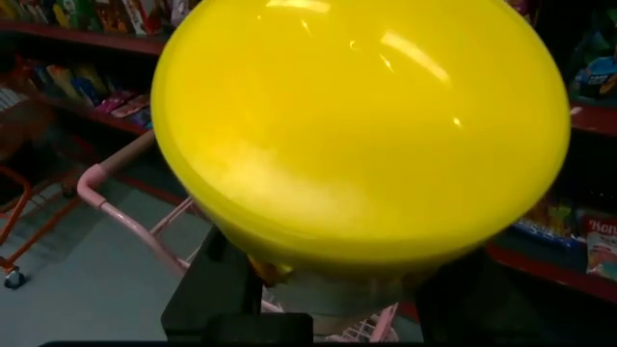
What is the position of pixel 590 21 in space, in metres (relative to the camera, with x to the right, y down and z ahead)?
(0.476, -0.268, 0.541)

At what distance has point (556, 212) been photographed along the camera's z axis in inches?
32.83

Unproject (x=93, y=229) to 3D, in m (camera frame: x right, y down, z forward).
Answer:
(-1.165, 0.276, 1.669)

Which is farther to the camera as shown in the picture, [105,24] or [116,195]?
[116,195]

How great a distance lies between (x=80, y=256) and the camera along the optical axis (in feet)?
5.15

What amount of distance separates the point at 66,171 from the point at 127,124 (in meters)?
0.95

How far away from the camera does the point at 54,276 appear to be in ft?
4.98

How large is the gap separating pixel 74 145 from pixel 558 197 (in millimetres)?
2549

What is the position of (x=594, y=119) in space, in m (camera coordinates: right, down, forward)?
(0.484, -0.102, 0.540)

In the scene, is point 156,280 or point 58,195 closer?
point 156,280

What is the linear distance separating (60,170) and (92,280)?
0.92 meters

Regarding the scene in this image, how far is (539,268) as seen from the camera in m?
0.78

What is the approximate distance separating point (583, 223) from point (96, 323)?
5.878ft

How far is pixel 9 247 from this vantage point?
1648 millimetres

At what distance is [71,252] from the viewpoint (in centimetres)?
159.6

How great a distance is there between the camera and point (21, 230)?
5.638 ft

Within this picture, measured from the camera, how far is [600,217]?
31.88 inches

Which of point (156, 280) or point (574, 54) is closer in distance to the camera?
point (574, 54)

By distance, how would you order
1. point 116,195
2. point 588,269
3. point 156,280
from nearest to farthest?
point 588,269 → point 156,280 → point 116,195

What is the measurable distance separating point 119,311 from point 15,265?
70.1 centimetres

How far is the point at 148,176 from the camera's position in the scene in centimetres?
177.8

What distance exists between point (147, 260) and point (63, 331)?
413mm

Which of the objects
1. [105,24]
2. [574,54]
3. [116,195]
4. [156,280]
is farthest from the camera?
[116,195]
